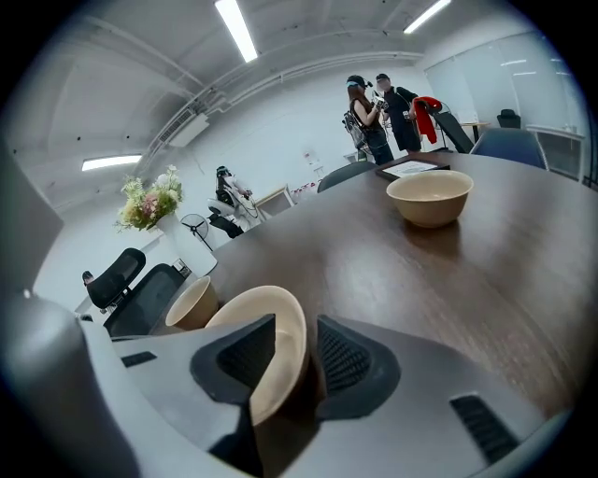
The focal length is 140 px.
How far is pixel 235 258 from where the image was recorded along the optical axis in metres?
0.402

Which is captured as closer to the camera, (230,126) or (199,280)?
(199,280)

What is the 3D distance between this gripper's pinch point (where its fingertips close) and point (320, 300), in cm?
5.5

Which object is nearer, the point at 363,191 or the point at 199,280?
the point at 199,280

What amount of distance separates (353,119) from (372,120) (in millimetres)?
196

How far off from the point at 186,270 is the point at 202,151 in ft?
9.034

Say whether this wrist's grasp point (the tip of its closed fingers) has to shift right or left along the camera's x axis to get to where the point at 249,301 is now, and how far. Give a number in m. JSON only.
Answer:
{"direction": "left", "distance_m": 0.043}

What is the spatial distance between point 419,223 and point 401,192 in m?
0.063

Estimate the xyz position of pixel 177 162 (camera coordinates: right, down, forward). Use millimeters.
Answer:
(-2928, -1985, 2490)

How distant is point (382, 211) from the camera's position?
232 mm

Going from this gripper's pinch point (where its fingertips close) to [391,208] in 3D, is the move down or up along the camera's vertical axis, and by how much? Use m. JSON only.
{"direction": "up", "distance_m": 0.119}

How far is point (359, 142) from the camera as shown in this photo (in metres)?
1.245

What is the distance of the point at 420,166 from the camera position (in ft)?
0.962

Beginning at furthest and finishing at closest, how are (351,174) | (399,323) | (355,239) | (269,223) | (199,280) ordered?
(351,174), (269,223), (199,280), (355,239), (399,323)

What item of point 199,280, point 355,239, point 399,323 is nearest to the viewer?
point 399,323

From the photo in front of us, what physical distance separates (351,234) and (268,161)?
10.230 ft

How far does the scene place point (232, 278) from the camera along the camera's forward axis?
301 mm

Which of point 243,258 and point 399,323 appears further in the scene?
point 243,258

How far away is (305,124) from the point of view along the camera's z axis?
2376mm

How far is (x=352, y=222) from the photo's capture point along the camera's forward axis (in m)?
0.252

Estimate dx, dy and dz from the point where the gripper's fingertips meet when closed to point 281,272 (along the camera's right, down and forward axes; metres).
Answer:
(-0.021, -0.008, 0.125)

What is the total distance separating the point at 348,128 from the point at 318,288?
1798 millimetres

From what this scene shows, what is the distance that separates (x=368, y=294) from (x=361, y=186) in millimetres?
379

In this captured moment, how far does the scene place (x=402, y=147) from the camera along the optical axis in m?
1.629

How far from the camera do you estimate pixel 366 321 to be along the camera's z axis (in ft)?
0.351

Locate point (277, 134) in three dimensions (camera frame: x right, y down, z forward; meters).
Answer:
(-0.446, -2.272, 2.460)

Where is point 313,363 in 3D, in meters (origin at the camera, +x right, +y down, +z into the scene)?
(0.014, 0.109, 0.107)
